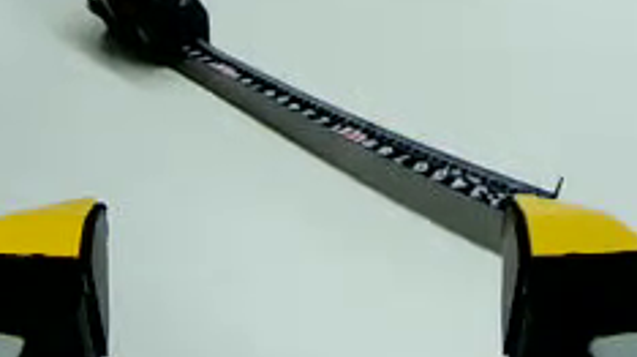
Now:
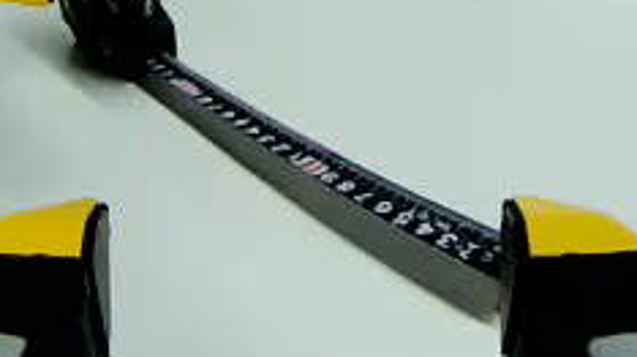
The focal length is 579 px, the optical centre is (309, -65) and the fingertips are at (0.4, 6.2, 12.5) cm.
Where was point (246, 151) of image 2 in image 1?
[288, 124]
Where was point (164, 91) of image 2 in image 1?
[203, 74]
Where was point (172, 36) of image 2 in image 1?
[206, 24]
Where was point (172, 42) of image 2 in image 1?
[206, 29]
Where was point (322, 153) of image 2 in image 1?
[360, 125]
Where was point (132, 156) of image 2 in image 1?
[176, 134]
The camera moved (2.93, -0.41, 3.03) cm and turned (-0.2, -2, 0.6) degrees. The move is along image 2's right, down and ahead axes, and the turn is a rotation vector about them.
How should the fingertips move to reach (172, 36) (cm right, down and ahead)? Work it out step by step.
In image 1: (206, 24)
Lens distortion: small
With the camera's turn undone = (206, 24) rotated by (0.2, 2, -0.6) degrees = (228, 22)
Shift in x = 228 − 172 = 56 px
Pixels from centre = 228 − 309 = -81 px
Depth = (focal length × move right − pixels from centre × move ahead) / shift = (579 × 2.93 − (-81) × 3.03) / 56 = (1696.47 − (-245.43)) / 56 = 1941.9 / 56 = 34.7 cm
Right of the camera ≈ -8.4 cm
Down from the camera ≈ 6.2 cm
From the fingertips = (right, down, depth) − fingertips = (-8.4, 6.2, 34.7) − (0.4, 6.2, 12.5) = (-8.8, 0.0, 22.2) cm
Between the fingers? no
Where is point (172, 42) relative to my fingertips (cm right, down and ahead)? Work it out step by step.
In image 1: (206, 29)
Lens distortion: small
With the camera's turn undone = (206, 29) rotated by (0.2, 2, -0.6) degrees = (228, 27)
Shift in x = 228 − 172 = 56 px
Pixels from centre = 228 − 309 = -81 px
Depth = (focal length × move right − pixels from centre × move ahead) / shift = (579 × 2.93 − (-81) × 3.03) / 56 = (1696.47 − (-245.43)) / 56 = 1941.9 / 56 = 34.7 cm
Right of the camera ≈ -8.4 cm
Down from the camera ≈ 6.6 cm
From the fingertips = (right, down, depth) − fingertips = (-8.4, 6.6, 34.7) − (0.4, 6.2, 12.5) = (-8.8, 0.4, 22.2) cm
Between the fingers? no
